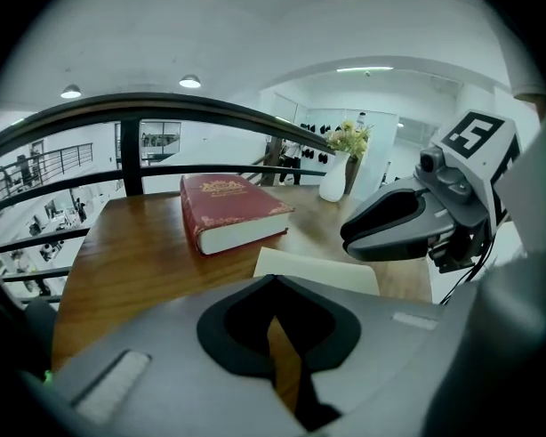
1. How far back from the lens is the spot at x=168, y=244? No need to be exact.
about 18 centimeters
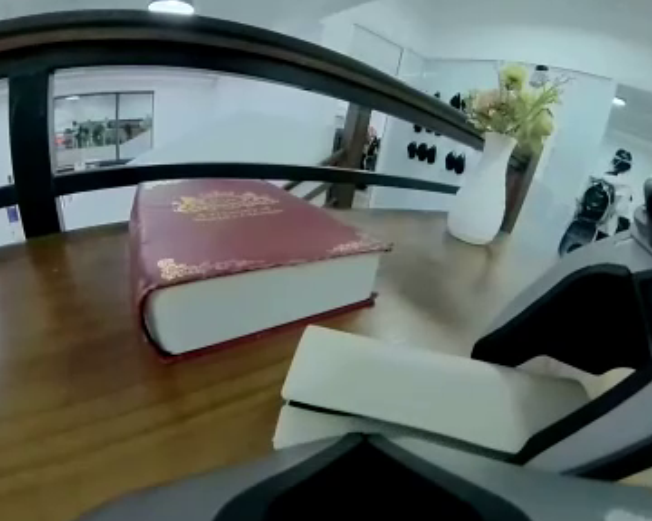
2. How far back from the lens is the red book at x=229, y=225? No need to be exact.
about 22 centimeters
